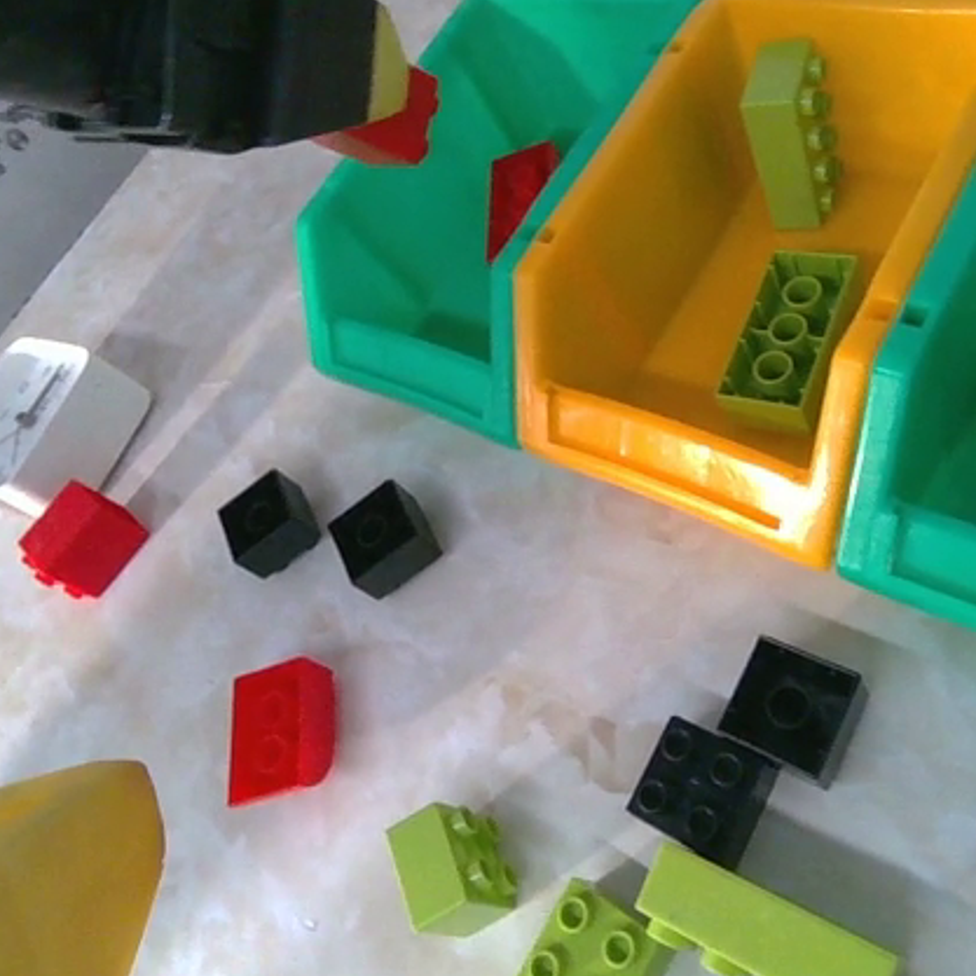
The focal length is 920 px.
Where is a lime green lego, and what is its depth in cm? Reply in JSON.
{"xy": [457, 881], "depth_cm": 26.5}
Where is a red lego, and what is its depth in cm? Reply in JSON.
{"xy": [284, 700], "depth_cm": 33.0}
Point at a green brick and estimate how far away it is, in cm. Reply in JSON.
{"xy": [785, 104], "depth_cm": 31.1}
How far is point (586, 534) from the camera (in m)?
0.341
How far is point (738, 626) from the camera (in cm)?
30.2
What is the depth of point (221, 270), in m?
0.519
